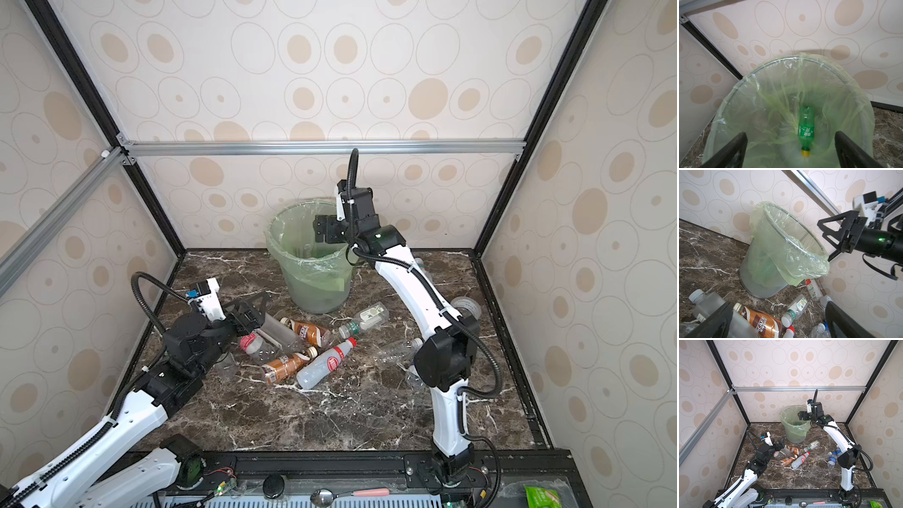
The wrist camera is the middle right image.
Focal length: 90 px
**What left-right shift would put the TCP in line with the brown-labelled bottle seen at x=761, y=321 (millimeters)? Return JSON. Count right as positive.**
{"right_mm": -50}

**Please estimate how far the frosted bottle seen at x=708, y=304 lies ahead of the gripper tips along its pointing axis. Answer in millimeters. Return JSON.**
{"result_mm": 102}

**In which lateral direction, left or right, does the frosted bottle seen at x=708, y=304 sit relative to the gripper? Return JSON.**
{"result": "left"}

